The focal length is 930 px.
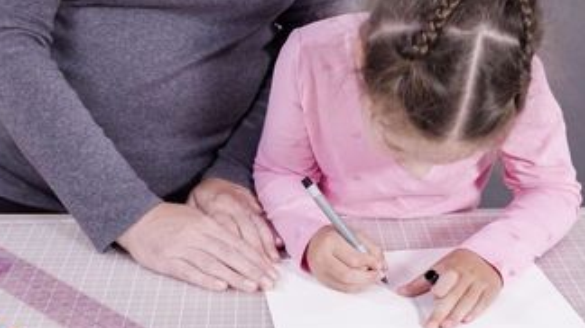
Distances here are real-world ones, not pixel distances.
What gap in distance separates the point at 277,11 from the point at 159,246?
1.37ft

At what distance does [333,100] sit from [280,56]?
3.9 inches

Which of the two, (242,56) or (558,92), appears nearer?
(242,56)

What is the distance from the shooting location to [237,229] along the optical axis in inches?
45.0

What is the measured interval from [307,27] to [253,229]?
31 cm

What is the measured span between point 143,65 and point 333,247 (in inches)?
14.8

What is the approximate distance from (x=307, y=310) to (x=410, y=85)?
263mm

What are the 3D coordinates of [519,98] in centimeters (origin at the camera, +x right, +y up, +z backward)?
(25, 7, -103)

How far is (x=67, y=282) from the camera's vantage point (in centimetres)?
103

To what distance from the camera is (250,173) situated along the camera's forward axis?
134 centimetres

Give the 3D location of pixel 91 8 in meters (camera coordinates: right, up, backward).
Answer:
(-0.26, 0.20, -1.20)

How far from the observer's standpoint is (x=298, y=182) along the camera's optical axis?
1252mm

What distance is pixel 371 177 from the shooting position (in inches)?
50.1

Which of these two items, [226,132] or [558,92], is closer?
[226,132]

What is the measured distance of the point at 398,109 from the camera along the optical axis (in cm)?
102

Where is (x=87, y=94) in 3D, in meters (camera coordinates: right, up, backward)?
(-0.27, 0.09, -1.24)

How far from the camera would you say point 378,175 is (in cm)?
127

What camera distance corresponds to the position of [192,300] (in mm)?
998

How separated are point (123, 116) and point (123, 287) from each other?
1.03 feet

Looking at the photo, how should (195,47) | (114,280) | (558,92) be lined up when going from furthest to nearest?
1. (558,92)
2. (195,47)
3. (114,280)

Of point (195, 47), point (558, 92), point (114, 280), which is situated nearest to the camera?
point (114, 280)

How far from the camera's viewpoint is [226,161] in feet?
4.42

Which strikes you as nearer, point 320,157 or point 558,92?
point 320,157
